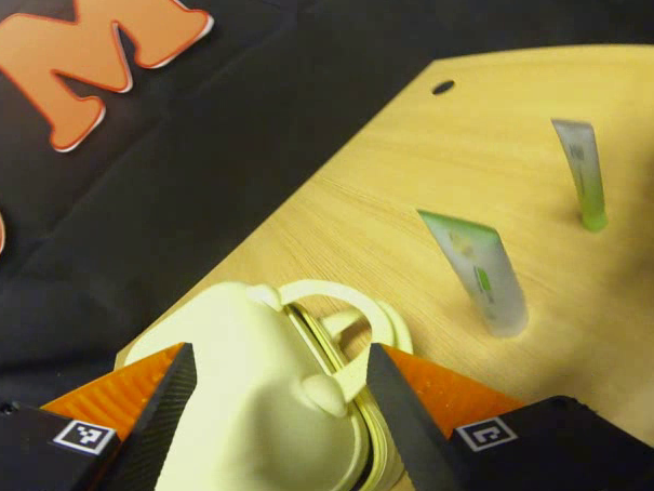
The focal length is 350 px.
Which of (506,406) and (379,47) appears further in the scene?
(379,47)

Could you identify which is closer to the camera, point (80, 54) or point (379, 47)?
point (80, 54)

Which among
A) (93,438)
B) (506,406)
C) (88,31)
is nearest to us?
(93,438)

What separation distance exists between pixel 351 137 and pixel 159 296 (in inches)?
21.78

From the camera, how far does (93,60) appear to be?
0.396 metres

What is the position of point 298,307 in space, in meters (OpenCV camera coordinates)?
(-0.026, 0.070, 0.333)

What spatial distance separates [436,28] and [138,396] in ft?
2.502

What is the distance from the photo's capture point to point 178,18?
42.9cm

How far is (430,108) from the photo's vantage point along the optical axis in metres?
0.549

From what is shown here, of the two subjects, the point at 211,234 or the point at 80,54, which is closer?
the point at 80,54

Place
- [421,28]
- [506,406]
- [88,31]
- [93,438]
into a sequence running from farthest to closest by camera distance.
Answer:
[421,28]
[88,31]
[506,406]
[93,438]

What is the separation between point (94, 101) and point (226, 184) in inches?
12.23

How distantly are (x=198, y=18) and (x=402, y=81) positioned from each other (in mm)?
418

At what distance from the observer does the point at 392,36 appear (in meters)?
0.543

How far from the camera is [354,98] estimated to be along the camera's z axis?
2.025 feet

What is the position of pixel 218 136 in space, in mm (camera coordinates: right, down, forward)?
(-199, -227, 588)

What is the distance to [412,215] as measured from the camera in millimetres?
456

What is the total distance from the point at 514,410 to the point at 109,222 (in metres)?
0.666

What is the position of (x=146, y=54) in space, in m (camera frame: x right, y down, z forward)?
(-0.302, -0.366, 0.445)

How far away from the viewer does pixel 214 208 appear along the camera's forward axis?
2.124ft

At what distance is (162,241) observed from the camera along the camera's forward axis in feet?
2.045

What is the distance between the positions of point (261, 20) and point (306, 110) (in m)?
0.217

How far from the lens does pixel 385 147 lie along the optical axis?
59.0 centimetres
